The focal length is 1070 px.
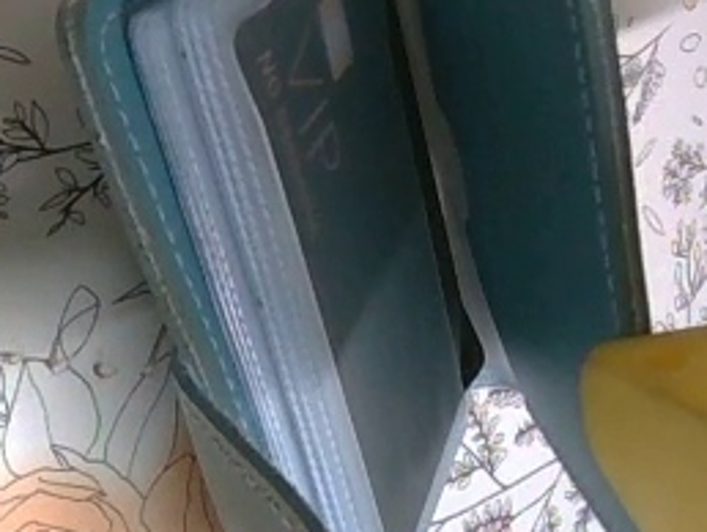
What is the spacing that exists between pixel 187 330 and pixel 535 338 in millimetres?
72

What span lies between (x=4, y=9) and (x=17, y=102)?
1.2 cm

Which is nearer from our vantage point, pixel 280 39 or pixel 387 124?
pixel 280 39

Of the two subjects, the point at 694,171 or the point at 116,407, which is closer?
the point at 116,407

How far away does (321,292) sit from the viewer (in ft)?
0.44

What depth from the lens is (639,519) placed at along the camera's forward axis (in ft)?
0.43

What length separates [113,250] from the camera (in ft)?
0.50

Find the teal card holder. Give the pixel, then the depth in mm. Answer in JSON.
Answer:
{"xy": [532, 78], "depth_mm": 155}

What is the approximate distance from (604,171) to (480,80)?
2.6cm

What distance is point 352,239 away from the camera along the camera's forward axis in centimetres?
14.5

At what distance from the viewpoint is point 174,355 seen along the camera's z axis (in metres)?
0.16

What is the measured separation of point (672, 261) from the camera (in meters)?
0.28

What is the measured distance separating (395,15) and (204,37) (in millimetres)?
61

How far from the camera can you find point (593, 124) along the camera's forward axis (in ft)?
0.49

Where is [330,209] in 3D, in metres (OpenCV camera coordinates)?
(-0.003, -0.007, 0.139)

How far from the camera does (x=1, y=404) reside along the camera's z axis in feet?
0.46

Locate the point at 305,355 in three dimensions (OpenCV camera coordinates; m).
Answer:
(-0.006, 0.011, 0.130)

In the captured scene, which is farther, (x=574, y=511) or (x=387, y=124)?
(x=574, y=511)
